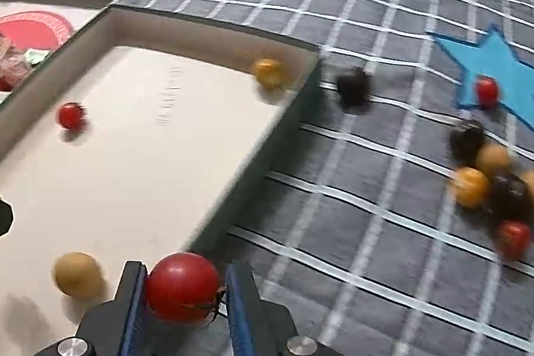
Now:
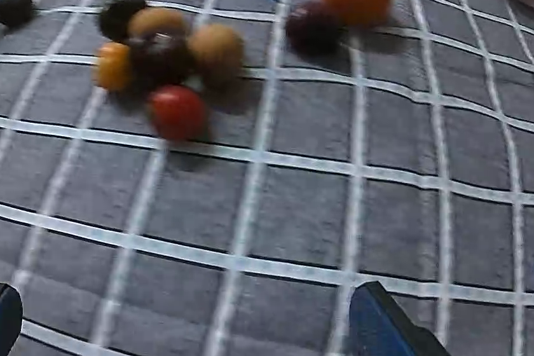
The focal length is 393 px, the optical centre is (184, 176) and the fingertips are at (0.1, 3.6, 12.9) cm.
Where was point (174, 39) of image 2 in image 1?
[525, 186]
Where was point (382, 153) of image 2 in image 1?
out of view
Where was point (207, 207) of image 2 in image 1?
[521, 309]
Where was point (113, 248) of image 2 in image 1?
[470, 332]
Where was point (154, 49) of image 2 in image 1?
[515, 192]
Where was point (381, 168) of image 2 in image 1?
out of view
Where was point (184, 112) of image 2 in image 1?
[523, 243]
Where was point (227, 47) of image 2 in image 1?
out of view
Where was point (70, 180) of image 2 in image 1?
[438, 275]
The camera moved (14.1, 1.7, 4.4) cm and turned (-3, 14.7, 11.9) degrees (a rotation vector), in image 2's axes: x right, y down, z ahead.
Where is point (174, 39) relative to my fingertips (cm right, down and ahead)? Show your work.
In image 1: (525, 186)
Lens distortion: too large to triangulate
Depth ≈ 14.7 cm
Right of the camera ≈ -0.4 cm
Down from the camera ≈ -5.4 cm
From the fingertips = (right, down, depth) - fingertips = (-0.4, -5.4, 14.7) - (0.1, 3.6, 12.9) = (-0.5, -9.0, 1.8) cm
Between the fingers? no
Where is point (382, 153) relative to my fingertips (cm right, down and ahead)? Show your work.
In image 1: out of view, so can't triangulate
Depth ≈ 14.1 cm
Right of the camera ≈ 7.8 cm
Down from the camera ≈ -0.9 cm
From the fingertips = (right, down, depth) - fingertips = (7.8, -0.9, 14.1) - (0.1, 3.6, 12.9) = (7.7, -4.5, 1.2) cm
Between the fingers? no
